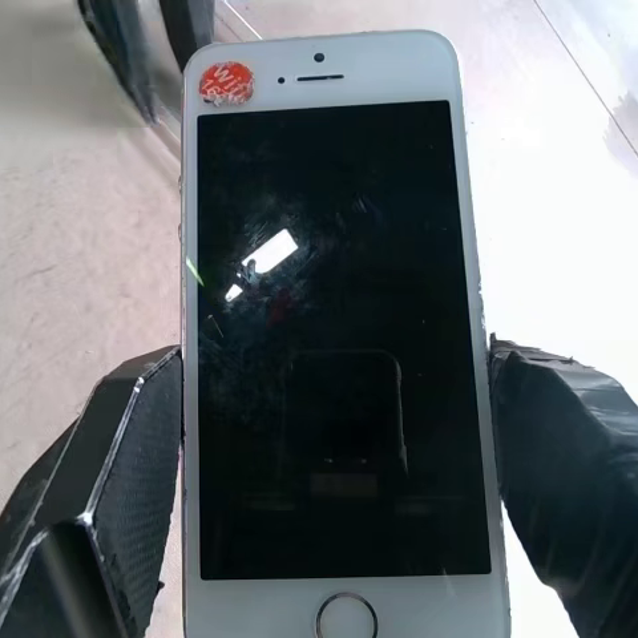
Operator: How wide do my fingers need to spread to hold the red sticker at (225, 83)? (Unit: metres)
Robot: Looks like 0.012 metres.
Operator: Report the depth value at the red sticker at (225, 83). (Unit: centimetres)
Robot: Its depth is about 11.1 centimetres.
